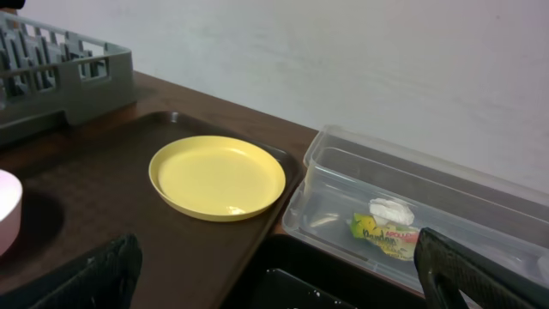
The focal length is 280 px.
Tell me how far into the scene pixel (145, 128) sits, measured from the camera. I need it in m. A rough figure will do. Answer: Around 0.48 m.
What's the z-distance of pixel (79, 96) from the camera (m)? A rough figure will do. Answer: Looks like 0.44 m.
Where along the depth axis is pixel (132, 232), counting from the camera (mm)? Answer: Depth: 294 mm.
